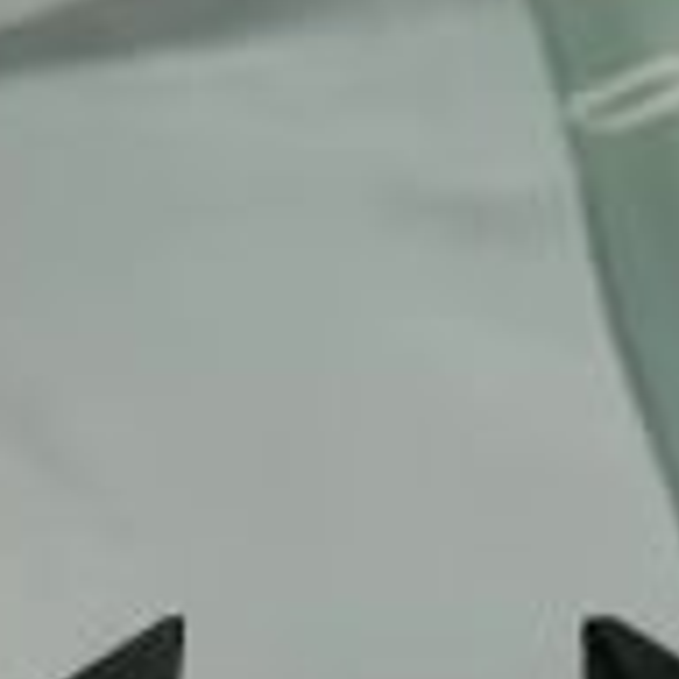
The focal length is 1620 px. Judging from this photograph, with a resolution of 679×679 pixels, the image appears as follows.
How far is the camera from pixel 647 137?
0.212 m

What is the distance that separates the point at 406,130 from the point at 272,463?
7.0 cm

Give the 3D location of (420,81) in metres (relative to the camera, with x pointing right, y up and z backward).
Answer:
(0.011, 0.035, -0.221)

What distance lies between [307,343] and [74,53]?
5.6cm

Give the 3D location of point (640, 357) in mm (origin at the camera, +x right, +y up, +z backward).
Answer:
(43, -3, -229)

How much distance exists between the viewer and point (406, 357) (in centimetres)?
24.7

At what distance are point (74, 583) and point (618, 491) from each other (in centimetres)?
11.4

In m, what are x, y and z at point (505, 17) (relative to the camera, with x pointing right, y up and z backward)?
(0.022, 0.042, -0.211)

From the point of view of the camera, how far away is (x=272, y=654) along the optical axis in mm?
294

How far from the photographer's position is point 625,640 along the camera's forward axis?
0.615 feet

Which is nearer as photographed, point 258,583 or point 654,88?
point 654,88

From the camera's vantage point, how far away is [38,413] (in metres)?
0.287

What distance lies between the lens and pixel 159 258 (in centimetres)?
25.7

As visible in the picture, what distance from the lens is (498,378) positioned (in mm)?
242

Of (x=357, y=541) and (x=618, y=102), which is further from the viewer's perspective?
(x=357, y=541)

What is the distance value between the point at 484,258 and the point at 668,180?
3.1 cm

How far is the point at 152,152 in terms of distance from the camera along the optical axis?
9.68 inches

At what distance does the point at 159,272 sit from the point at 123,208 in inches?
0.46

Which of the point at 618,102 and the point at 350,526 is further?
the point at 350,526

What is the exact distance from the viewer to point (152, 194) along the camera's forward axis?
0.822ft

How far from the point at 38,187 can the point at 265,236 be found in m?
0.040
